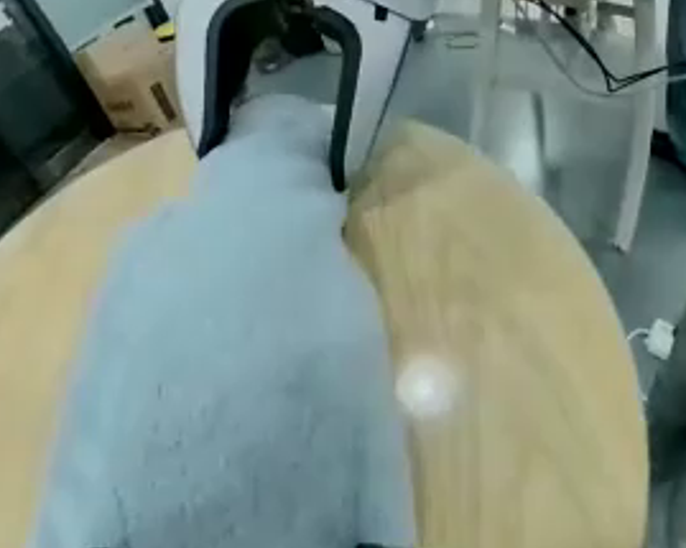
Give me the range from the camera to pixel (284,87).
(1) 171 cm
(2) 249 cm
2
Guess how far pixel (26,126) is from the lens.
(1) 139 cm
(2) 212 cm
2
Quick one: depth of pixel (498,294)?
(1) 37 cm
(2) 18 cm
2
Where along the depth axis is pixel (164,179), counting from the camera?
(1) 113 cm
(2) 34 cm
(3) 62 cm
2
